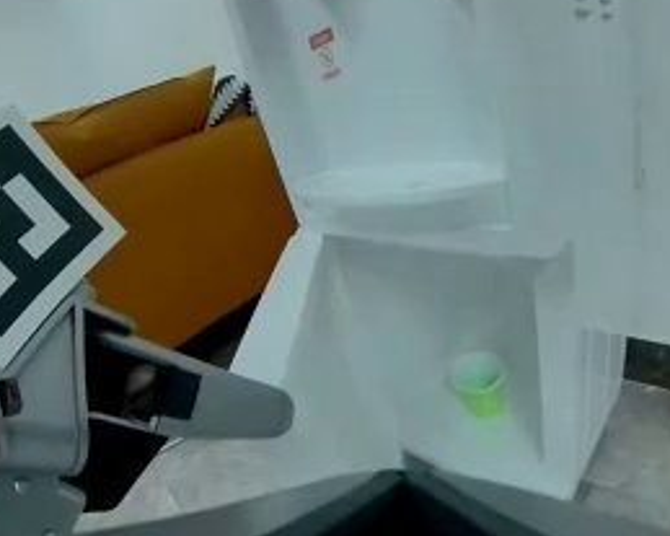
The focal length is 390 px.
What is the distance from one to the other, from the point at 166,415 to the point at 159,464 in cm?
75.0

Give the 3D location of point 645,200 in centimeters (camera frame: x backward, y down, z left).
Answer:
(-39.7, -9.0, -38.7)

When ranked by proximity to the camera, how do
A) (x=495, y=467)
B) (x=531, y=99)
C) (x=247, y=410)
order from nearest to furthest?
(x=247, y=410) < (x=531, y=99) < (x=495, y=467)

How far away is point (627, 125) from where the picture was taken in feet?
1.13

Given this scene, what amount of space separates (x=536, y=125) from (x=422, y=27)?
11.5 centimetres

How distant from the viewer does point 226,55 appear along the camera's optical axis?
2.995ft

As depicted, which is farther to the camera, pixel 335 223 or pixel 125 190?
pixel 125 190

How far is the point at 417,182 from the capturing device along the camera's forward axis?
276 millimetres

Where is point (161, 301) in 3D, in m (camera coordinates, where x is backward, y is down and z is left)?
(-0.817, 0.069, 0.370)

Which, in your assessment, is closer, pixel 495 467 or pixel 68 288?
pixel 68 288

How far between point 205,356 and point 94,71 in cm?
161.0

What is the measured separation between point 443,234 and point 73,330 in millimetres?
240

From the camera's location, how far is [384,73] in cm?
29.5

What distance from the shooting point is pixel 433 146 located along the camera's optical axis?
293mm

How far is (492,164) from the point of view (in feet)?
0.83

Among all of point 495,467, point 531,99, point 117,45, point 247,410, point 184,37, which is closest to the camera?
point 247,410

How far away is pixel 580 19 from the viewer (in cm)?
23.3

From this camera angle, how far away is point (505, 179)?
0.23 m

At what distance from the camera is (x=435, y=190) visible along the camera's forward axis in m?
0.25

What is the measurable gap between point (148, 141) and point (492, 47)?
77.2 cm

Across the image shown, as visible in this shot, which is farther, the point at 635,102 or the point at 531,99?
the point at 635,102

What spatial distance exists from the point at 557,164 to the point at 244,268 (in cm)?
80.1

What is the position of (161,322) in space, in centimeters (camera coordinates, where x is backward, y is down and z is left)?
(-82.0, 11.3, 37.3)
